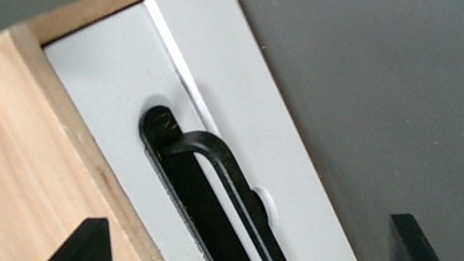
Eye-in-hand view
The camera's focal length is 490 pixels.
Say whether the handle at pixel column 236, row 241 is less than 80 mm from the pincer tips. No
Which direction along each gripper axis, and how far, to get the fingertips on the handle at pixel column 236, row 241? Left: 16 mm, then down: 46 mm, then forward: 104 mm
